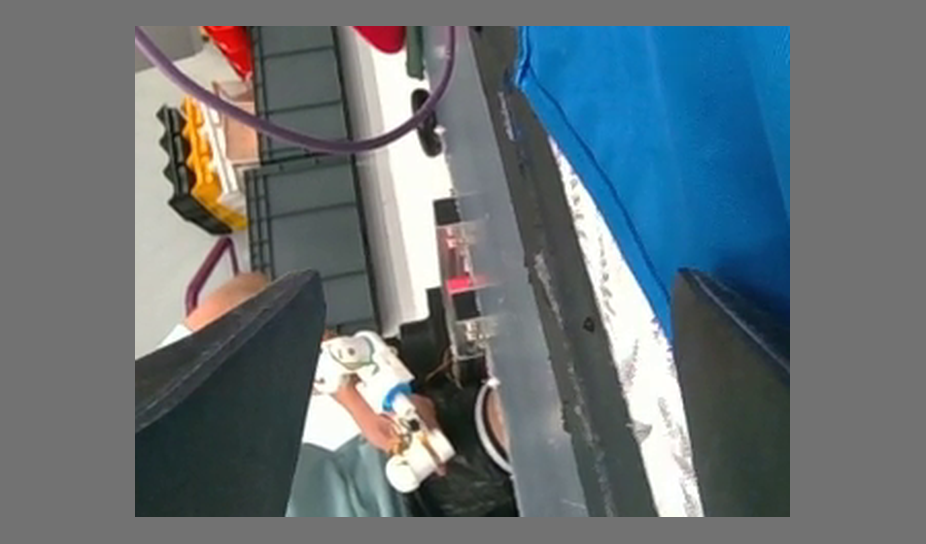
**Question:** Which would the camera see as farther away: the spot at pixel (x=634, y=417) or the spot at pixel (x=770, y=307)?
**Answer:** Checking the spot at pixel (x=634, y=417) against the spot at pixel (x=770, y=307), the farther from the camera turns out to be the spot at pixel (x=634, y=417).

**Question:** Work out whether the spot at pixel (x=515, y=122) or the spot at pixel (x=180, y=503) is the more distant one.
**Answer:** Between the spot at pixel (x=515, y=122) and the spot at pixel (x=180, y=503), the one lying at greater depth is the spot at pixel (x=515, y=122).

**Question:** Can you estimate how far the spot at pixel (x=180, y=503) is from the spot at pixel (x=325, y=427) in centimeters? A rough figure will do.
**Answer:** Between the spot at pixel (x=325, y=427) and the spot at pixel (x=180, y=503), the distance is 118 centimeters.

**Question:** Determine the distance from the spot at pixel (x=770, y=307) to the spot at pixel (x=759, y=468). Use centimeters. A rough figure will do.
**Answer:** The distance from the spot at pixel (x=770, y=307) to the spot at pixel (x=759, y=468) is 5 centimeters.

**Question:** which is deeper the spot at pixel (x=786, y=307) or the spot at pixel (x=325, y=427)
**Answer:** In this photo, of the spot at pixel (x=786, y=307) and the spot at pixel (x=325, y=427), the more distant one is the spot at pixel (x=325, y=427).

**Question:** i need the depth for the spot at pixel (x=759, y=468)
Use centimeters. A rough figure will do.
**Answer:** The spot at pixel (x=759, y=468) lies at roughly 10 centimeters from the camera.

